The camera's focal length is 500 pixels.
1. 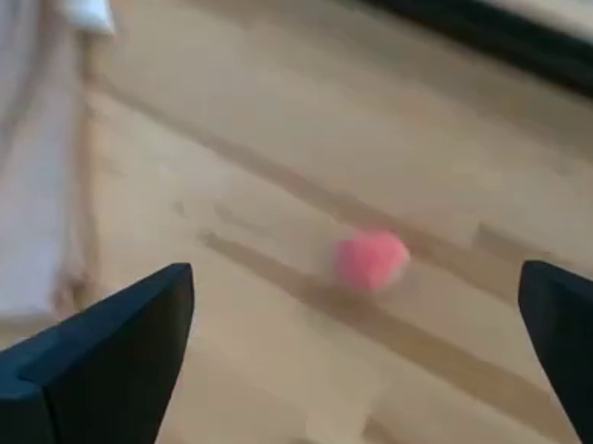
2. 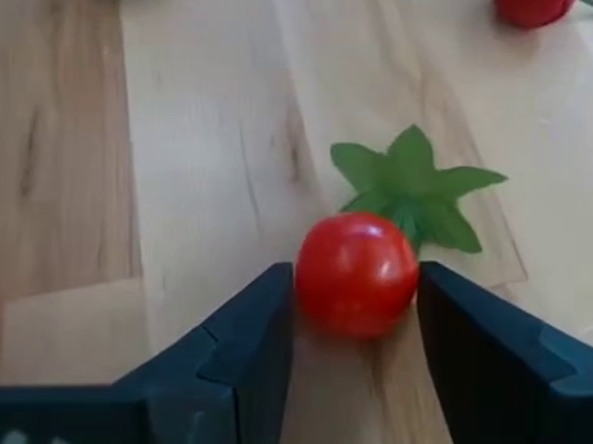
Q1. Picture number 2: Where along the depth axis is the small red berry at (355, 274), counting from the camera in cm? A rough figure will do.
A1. 10 centimetres

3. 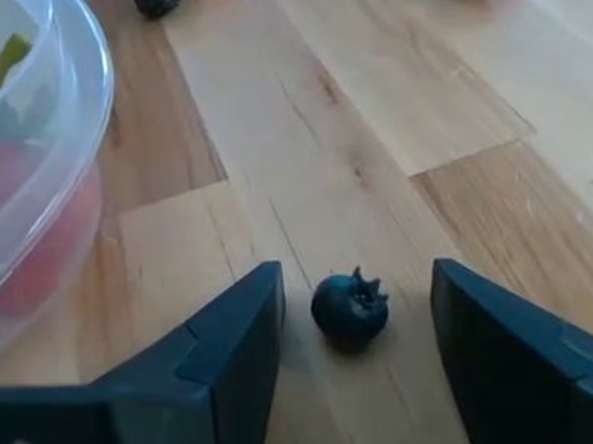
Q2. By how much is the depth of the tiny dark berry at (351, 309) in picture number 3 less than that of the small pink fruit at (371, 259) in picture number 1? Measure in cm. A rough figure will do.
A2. 13 centimetres

